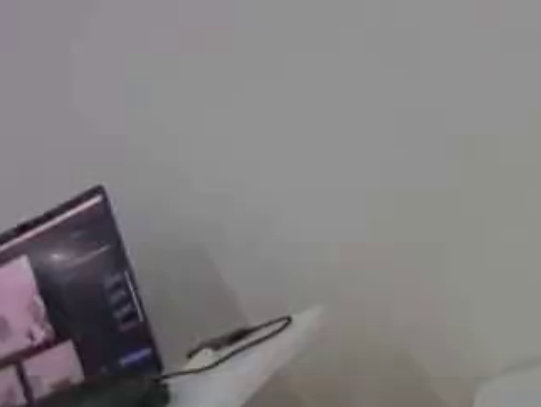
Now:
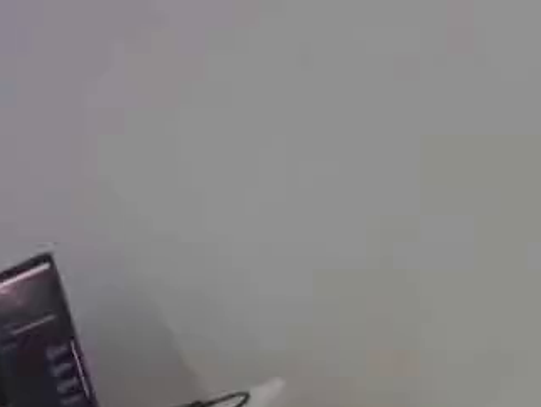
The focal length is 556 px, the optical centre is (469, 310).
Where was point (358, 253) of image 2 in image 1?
[394, 182]
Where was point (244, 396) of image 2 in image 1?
[286, 320]
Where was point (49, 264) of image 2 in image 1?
[102, 197]
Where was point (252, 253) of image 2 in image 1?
[291, 185]
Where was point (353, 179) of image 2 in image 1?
[388, 106]
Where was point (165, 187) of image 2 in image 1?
[206, 122]
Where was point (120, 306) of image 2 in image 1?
[168, 243]
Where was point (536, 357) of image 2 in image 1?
out of view
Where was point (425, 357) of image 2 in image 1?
[462, 287]
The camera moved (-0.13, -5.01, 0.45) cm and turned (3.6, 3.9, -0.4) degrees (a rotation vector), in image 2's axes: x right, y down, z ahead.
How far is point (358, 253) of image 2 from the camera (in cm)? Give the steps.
Match in image 1: (394, 182)
Lens distortion: small
Without the rotation = (394, 182) rotated by (-3.6, -3.9, 0.4) degrees = (357, 216)
Shift in y = 216 - 253 = -37 px
Pixels from centre = 216 - 310 = -94 px
Depth = (focal length * move down - pixels from centre * move ahead) / shift = (556 * (-5.01) - (-94) * 0.45) / (-37) = (-2785.56 - (-42.3)) / (-37) = -2743.26 / (-37) = 74.1 cm
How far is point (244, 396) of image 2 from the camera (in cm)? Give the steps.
Match in image 1: (286, 320)
Lens distortion: small
Without the rotation = (286, 320) rotated by (-3.6, -3.9, 0.4) degrees = (242, 354)
Shift in y = 354 - 396 = -42 px
Pixels from centre = 354 - 310 = 44 px
Depth = (focal length * move down - pixels from centre * move ahead) / shift = (556 * (-5.01) - 44 * 0.45) / (-42) = (-2785.56 - 19.8) / (-42) = -2805.36 / (-42) = 66.8 cm
